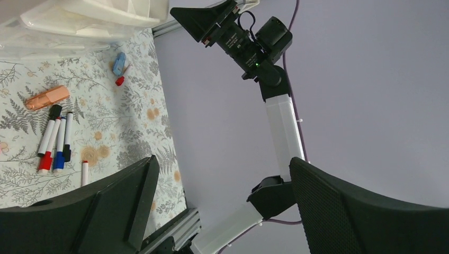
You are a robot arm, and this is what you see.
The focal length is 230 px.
> How much more must the gripper move forward for its fingers to be level with the orange highlighter near column 45, row 99?
0.227 m in the pointing direction.
> Is the marker near column 55, row 111 on the gripper's right or left side?
I'd say left.
> how far left-right is the orange highlighter near column 45, row 99 relative to the hand
Best guess: 0.329 m to the left.
> how far forward along the gripper's axis is the marker near column 55, row 111 relative to the finger tips
Approx. 0.219 m.
